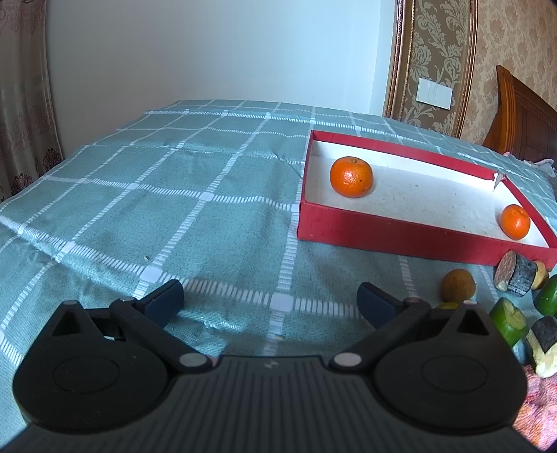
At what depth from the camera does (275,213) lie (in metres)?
0.228

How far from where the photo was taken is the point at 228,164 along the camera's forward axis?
0.303 meters

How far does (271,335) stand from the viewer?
0.136 m

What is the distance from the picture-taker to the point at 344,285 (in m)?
0.168

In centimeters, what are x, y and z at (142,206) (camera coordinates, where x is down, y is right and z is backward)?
(-1.8, -12.7, -22.4)

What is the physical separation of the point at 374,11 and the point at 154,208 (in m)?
0.944

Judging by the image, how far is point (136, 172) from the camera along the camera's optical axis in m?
0.278

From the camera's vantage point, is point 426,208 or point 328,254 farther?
point 426,208

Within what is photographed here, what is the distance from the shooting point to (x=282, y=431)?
0.039 m

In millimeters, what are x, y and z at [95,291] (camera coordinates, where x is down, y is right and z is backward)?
(44, -121, -141)

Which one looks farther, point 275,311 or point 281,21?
point 281,21

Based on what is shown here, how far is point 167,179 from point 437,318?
27.3 centimetres

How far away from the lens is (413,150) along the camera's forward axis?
1.044 feet

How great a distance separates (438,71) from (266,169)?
0.868 metres

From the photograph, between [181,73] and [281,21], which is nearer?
[281,21]

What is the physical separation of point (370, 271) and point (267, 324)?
8.5cm

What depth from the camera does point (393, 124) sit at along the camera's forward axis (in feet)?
1.825

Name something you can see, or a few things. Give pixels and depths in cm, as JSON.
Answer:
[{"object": "oranges", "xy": [351, 176], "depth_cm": 23.7}, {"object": "tray", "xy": [384, 237], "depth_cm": 18.5}]
